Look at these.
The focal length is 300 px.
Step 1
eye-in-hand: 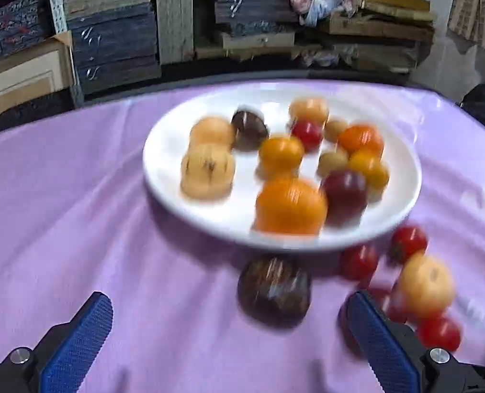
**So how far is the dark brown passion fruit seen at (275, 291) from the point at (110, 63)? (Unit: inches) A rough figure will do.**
53in

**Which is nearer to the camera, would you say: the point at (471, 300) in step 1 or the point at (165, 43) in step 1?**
The point at (471, 300) in step 1

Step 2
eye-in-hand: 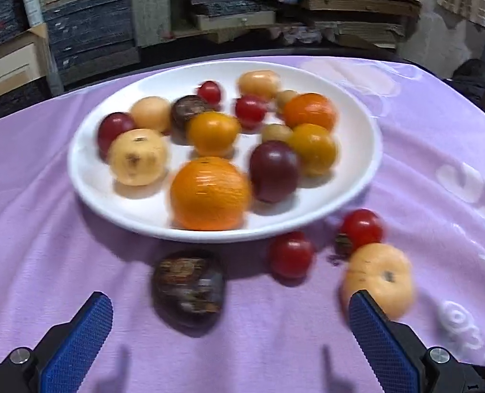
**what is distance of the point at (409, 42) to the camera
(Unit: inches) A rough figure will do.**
55in

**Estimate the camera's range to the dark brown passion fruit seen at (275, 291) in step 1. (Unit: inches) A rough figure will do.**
6in

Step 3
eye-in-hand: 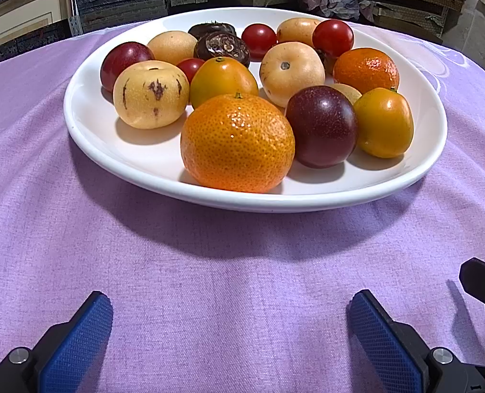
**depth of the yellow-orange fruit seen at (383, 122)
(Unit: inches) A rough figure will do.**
5in

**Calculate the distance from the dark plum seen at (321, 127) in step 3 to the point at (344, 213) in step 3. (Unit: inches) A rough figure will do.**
2in

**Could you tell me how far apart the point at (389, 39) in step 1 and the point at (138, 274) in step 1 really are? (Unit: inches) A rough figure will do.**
65in

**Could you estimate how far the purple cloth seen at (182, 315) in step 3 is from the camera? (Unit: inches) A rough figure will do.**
4in

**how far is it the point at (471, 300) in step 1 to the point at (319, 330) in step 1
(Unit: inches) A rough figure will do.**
5in

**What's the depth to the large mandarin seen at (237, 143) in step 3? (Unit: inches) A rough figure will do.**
4in

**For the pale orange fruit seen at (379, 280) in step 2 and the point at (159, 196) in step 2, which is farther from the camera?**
The point at (159, 196) in step 2

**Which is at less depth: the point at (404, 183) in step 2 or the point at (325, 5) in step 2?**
The point at (404, 183) in step 2

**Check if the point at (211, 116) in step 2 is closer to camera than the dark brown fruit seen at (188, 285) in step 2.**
No

